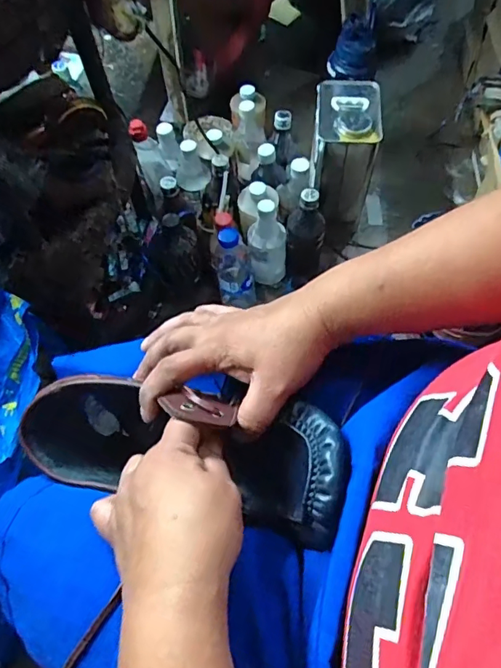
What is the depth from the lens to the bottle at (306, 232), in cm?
87.2
